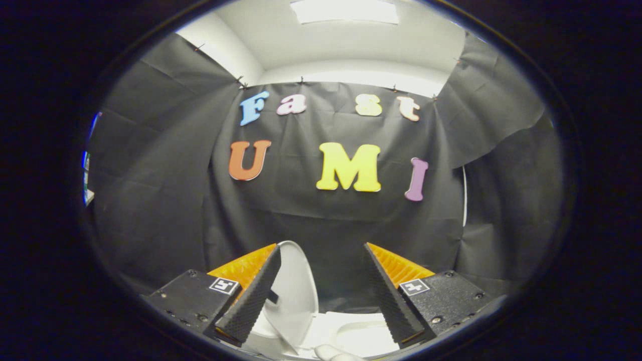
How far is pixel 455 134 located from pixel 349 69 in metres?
1.447

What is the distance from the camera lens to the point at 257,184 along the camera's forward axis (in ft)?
3.363

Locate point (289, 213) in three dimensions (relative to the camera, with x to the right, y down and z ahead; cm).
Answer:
(-22.7, 21.9, 98.8)

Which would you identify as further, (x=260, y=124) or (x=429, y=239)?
(x=260, y=124)

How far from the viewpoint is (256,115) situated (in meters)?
1.102

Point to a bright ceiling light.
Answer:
[345, 11]

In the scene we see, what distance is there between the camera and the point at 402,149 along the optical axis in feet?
3.279

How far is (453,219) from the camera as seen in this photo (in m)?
0.815

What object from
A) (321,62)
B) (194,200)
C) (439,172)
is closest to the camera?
(194,200)

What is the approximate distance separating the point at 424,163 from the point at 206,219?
163.8 centimetres

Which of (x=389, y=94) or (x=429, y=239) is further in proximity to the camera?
(x=389, y=94)

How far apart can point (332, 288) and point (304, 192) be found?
2.617 ft

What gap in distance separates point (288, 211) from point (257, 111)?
3.095 feet

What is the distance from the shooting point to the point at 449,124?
0.848 metres

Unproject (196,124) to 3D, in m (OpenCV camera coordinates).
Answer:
(-0.847, -0.441, 0.730)

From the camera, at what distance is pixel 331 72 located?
56.79 inches

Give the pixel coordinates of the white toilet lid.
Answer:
(296, 291)

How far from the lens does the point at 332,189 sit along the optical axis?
988 millimetres

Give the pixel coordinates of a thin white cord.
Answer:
(465, 195)

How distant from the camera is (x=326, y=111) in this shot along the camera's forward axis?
1.093 m
